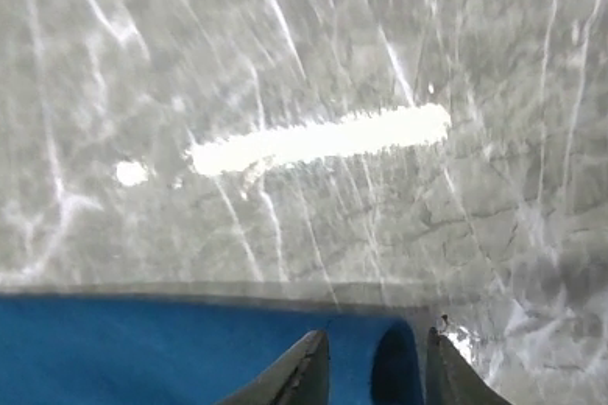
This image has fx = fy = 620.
left/right shift for the fabric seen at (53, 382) ... 14.1 cm left
distance from camera to the fabric ... 25.9 cm
